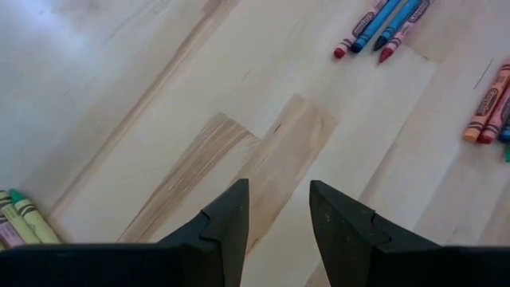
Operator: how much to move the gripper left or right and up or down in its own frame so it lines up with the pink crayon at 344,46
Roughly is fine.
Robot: Aligning the claw with the pink crayon at 344,46 in the gripper's own frame takes 6 cm to the right and 6 cm up.
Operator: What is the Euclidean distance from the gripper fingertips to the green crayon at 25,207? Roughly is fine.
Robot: That's about 20 cm.
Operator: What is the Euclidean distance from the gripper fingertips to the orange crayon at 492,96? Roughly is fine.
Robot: That's about 21 cm.
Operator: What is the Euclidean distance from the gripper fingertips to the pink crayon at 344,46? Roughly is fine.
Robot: That's about 16 cm.
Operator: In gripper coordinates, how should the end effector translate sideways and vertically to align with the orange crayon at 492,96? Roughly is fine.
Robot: You'd move 18 cm to the right and 2 cm up.
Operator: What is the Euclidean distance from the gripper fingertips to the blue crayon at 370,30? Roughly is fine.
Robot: That's about 18 cm.
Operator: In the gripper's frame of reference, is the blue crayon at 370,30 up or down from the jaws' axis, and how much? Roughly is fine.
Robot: For the arm to point straight at the blue crayon at 370,30, its up/down shift in gripper coordinates is 7 cm up.
